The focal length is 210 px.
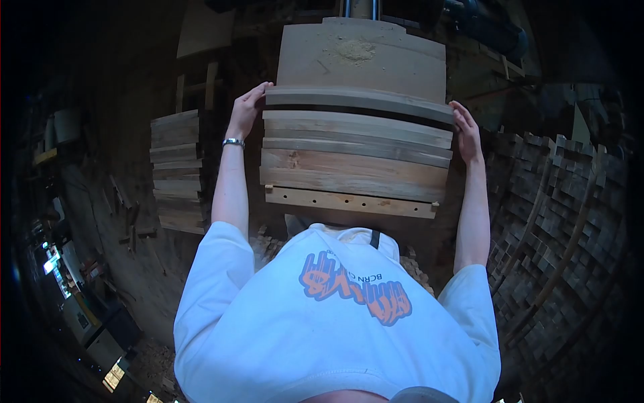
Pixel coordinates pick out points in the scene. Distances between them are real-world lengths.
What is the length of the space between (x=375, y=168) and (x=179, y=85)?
1475 millimetres

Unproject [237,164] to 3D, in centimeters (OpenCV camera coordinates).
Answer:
(-18.3, -8.1, 39.1)

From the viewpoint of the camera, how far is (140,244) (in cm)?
163.3

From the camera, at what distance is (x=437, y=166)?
0.452 m

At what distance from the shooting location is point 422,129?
43.0cm

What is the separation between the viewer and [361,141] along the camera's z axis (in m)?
0.453

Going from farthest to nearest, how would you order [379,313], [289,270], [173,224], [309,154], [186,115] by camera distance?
[173,224], [186,115], [309,154], [289,270], [379,313]

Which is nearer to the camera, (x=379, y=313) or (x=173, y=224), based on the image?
(x=379, y=313)

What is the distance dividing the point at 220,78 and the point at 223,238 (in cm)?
119.0

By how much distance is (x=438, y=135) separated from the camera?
422 millimetres

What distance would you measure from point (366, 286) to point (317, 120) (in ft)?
1.190

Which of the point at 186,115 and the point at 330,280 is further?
the point at 186,115

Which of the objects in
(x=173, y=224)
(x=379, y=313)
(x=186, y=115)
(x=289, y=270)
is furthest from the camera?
(x=173, y=224)

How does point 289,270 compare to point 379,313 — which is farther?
point 289,270

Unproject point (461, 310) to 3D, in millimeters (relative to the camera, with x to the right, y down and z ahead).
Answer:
(208, 165, 237)

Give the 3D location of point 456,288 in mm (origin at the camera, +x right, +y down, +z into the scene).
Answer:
(231, 150, 291)

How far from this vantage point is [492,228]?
871 millimetres

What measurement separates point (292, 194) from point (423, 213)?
1.121 ft

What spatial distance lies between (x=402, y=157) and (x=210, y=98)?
1.204 m

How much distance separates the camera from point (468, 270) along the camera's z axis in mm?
310

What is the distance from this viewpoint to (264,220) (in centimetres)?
143.5

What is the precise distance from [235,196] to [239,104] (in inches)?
8.18

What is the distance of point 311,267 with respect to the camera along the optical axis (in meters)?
0.306
